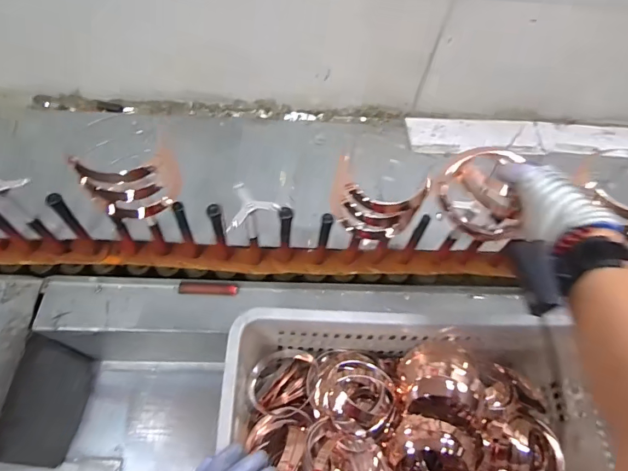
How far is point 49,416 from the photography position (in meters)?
0.642

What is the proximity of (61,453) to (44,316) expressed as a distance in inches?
9.36

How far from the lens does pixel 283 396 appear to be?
63.2 centimetres

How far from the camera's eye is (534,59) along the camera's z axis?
84.3 cm

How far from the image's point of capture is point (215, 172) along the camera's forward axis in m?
0.910

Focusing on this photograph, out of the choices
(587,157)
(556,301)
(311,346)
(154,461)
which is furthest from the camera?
(587,157)

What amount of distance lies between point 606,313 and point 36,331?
28.26 inches

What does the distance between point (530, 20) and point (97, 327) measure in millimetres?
926

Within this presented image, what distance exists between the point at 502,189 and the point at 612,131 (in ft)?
2.271

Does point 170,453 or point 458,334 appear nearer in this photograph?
point 458,334

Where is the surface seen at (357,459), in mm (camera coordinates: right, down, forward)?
(62, 319, 583)

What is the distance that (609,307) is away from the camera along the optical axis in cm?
34.4

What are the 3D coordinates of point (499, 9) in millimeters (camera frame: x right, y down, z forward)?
(328, -400, 741)

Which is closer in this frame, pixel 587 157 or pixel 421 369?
pixel 421 369

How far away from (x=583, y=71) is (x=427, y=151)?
370mm

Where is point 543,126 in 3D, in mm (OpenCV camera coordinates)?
(534, -254, 973)

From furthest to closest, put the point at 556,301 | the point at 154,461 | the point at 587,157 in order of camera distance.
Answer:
the point at 587,157 → the point at 154,461 → the point at 556,301

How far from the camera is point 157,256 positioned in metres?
0.687

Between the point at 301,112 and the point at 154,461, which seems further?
the point at 301,112

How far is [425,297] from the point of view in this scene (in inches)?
28.38

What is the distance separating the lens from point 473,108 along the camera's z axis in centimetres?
91.3

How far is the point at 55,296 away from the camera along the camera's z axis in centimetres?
65.2

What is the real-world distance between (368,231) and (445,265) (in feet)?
0.795
